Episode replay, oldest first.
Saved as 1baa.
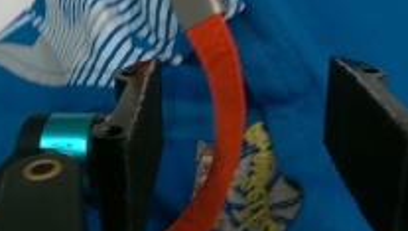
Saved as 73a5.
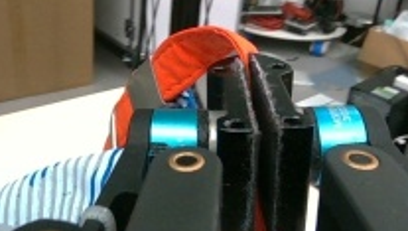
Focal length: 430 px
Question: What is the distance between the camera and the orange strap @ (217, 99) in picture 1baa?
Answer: Estimated at 15.6 cm.

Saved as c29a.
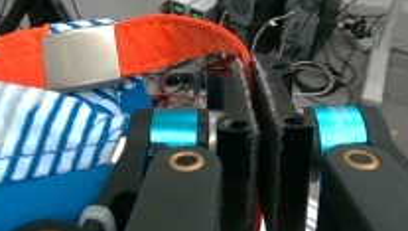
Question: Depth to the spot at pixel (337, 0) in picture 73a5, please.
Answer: Approximately 317.2 cm.

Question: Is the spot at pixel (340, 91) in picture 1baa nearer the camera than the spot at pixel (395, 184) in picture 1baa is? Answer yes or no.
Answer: No.

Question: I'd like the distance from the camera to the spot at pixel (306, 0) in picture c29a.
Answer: Roughly 159.5 cm.

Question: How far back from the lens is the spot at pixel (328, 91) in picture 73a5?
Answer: The spot at pixel (328, 91) in picture 73a5 sits about 238.8 cm away.

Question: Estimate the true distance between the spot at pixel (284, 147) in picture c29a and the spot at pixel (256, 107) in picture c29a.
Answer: Roughly 2.0 cm.

